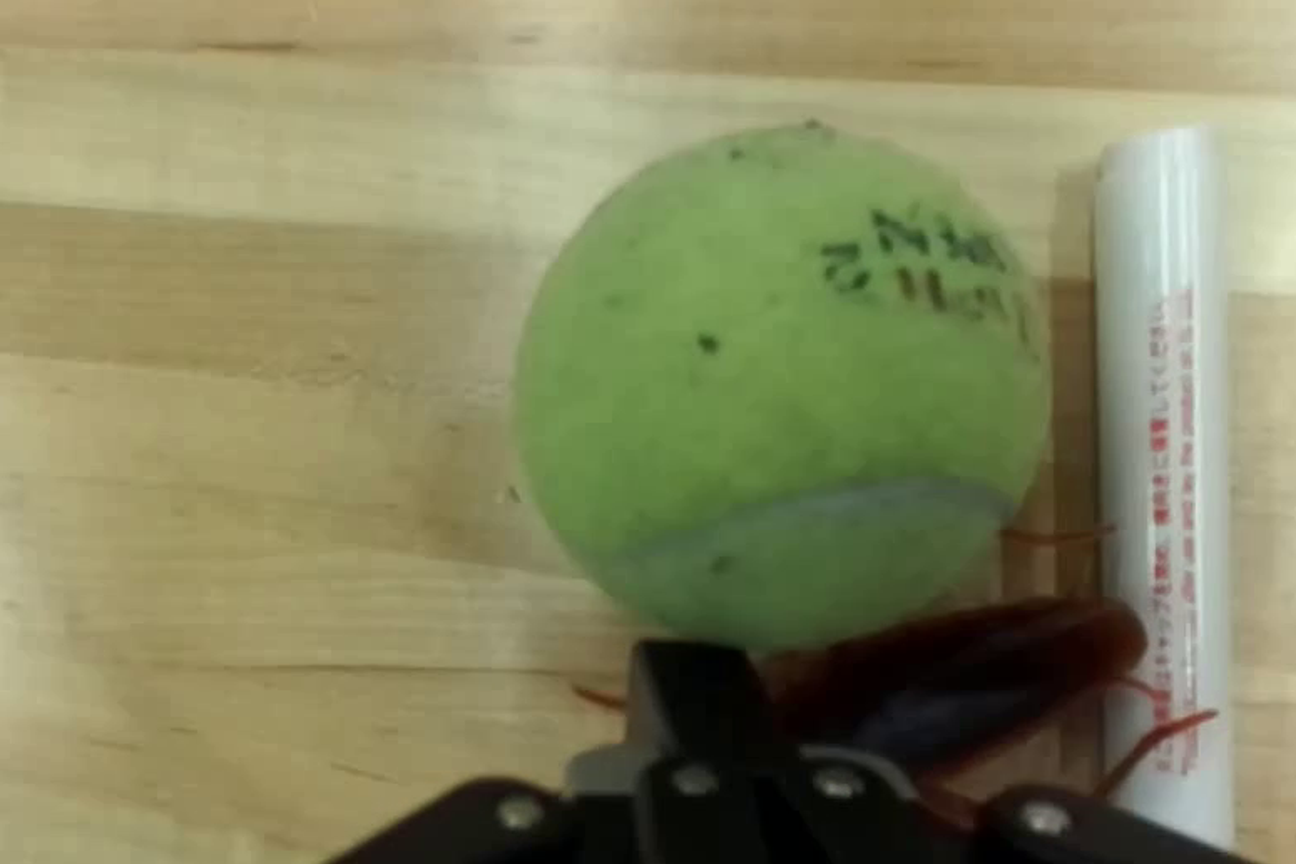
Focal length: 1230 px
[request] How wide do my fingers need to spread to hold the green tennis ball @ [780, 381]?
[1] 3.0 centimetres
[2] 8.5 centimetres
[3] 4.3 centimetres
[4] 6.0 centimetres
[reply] [4] 6.0 centimetres
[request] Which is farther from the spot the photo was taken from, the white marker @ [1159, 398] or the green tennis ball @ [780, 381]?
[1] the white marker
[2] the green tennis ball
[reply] [1] the white marker
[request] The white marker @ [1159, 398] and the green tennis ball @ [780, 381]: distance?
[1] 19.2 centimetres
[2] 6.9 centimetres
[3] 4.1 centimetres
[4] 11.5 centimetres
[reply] [2] 6.9 centimetres
